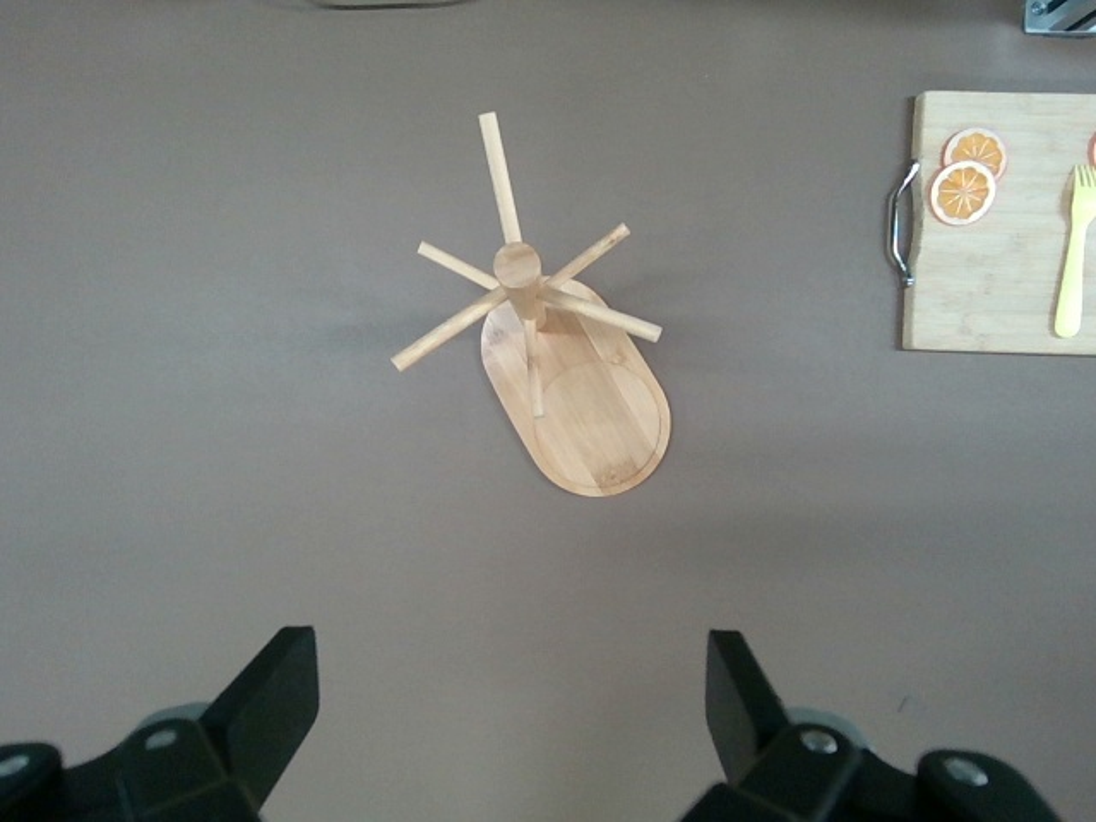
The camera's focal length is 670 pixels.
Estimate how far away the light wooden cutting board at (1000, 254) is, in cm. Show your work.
Physical size ≈ 23.6 cm
Edge pixels: (998, 352), (1004, 95)
Size in the image = √((1004 - 998)² + (352 - 95)²) = 257 px
Depth = focal length × physical size / size in the image = 670 × 23.6 / 257 = 61.5 cm
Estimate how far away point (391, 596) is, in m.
0.647
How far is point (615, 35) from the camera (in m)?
0.618
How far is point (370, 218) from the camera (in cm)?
62.6
